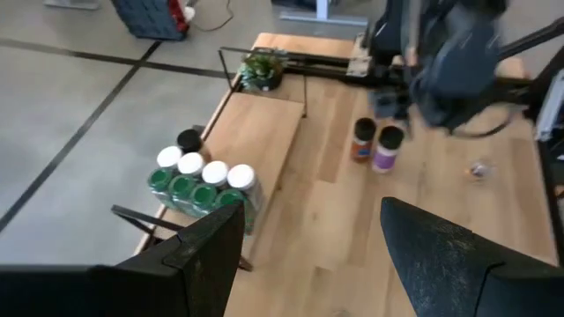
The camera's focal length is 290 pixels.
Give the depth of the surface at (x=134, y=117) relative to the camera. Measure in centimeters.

About 192.6 centimeters from the camera.

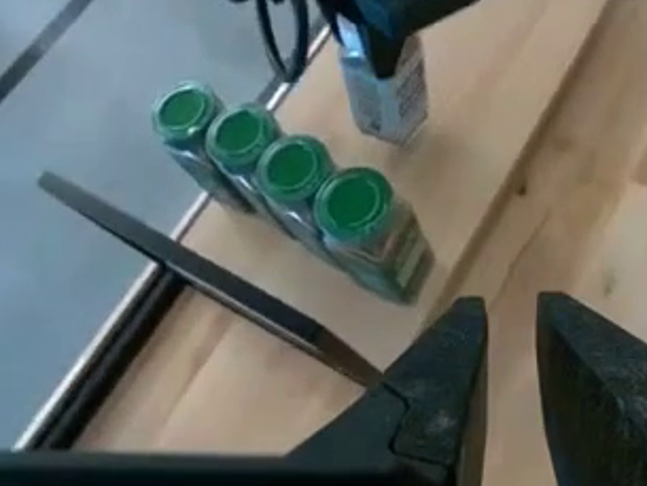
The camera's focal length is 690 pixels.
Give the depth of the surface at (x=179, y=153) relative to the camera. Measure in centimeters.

About 44.9 centimeters from the camera.

